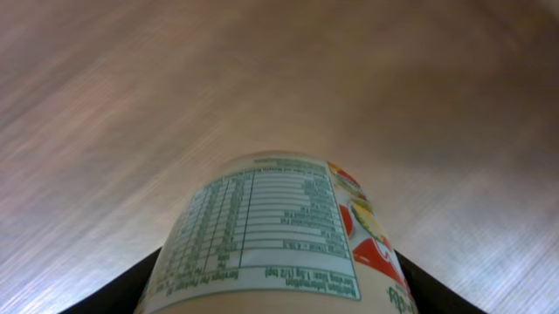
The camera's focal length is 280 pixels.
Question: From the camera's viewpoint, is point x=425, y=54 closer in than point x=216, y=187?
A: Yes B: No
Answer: B

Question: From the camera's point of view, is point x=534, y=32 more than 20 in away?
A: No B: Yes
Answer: A

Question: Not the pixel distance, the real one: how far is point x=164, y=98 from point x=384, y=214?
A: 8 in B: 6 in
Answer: A

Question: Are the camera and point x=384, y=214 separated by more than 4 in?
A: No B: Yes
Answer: B

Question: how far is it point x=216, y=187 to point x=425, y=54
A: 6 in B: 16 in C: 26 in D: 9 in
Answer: D

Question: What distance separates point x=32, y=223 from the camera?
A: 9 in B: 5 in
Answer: A

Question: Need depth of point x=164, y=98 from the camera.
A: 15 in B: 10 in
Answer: B

